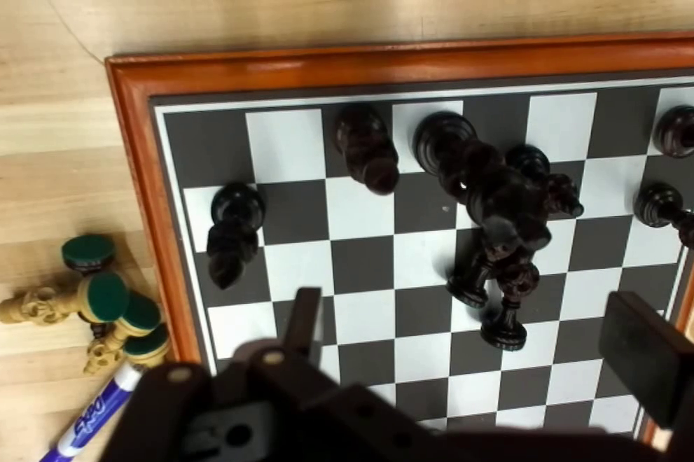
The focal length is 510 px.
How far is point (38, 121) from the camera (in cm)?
27.7
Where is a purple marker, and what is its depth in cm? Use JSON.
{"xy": [115, 393], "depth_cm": 34.0}
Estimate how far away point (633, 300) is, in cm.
14.7
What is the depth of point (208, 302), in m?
0.320
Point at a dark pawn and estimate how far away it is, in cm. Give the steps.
Position in the image: (365, 145)
Endpoints: (345, 159), (391, 140)
Span in the image = sqrt((391 - 345)^2 + (159 - 140)^2) = 50 px
True span ≈ 2.3 cm
Depth = focal length * true span / span in the image = 510 * 2.3 / 50 = 23.5 cm
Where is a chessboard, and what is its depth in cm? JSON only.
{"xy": [352, 242], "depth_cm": 31.5}
